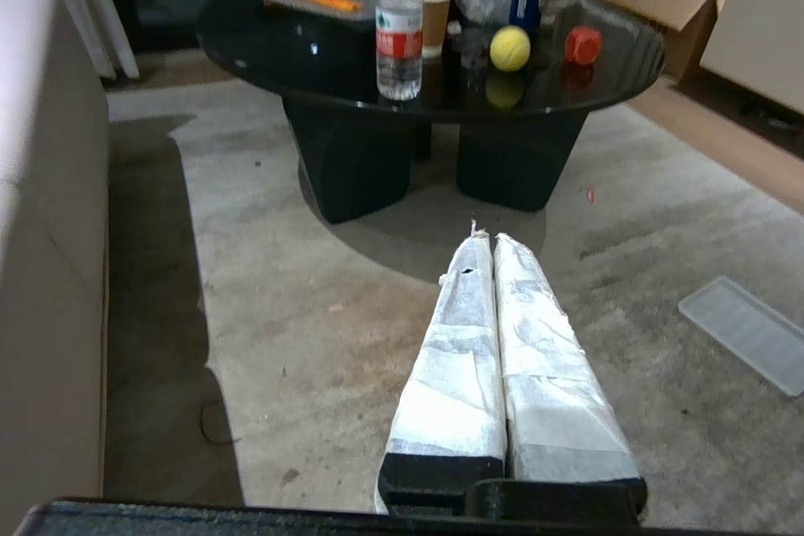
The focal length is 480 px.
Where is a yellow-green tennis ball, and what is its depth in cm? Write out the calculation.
Position in the image: (512, 42)
Edges: (490, 49), (530, 49)
Size in the image = 530 − 490 = 40 px
True size ≈ 6.5 cm
Distance = focal length × true size / size in the image = 480 × 6.5 / 40 = 78.0 cm
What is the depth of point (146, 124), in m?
1.442
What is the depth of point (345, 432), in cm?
78.8
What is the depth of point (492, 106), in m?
0.718
